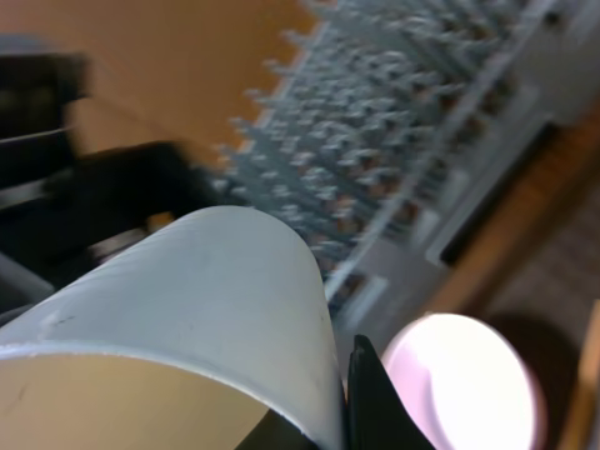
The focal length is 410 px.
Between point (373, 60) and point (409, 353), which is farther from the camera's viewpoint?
point (373, 60)

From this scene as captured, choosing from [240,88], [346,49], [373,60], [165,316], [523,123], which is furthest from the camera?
[240,88]

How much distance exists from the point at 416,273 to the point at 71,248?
0.835 feet

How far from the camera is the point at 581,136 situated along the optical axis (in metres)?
0.298

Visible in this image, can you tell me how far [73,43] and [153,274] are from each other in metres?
0.773

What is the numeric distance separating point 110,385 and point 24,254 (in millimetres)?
141

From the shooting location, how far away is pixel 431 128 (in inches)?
16.43

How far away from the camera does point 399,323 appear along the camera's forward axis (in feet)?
1.217

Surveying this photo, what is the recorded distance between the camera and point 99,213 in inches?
9.18

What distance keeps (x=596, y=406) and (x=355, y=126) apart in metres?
0.397

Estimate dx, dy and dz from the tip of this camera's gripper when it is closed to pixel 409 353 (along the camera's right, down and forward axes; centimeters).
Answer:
(7.9, 6.7, 21.9)

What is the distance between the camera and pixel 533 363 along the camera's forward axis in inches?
10.88

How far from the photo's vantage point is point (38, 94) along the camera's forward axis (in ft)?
0.663

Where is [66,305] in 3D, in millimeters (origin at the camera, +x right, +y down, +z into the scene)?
(-38, 13, 70)

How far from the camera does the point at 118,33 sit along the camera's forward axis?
0.706 m

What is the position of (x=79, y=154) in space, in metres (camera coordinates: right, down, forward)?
(-0.119, -0.038, 0.230)

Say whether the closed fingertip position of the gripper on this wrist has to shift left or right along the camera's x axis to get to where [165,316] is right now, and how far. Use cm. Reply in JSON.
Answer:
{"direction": "left", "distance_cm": 3.0}

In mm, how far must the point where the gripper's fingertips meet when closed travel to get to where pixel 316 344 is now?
15

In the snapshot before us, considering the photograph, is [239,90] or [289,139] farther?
[239,90]

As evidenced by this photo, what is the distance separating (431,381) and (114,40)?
72.2cm

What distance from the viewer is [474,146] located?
0.296 m

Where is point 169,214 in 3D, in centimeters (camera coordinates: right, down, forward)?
(-7.7, -0.6, 24.9)

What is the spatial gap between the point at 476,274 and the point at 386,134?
21.1cm

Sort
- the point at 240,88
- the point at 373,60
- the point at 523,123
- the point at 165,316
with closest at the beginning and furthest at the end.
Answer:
1. the point at 165,316
2. the point at 523,123
3. the point at 373,60
4. the point at 240,88

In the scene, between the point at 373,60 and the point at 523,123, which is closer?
the point at 523,123

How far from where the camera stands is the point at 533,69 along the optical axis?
27.6cm

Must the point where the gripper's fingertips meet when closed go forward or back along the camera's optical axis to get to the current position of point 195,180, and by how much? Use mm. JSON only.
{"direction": "forward", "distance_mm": 147}
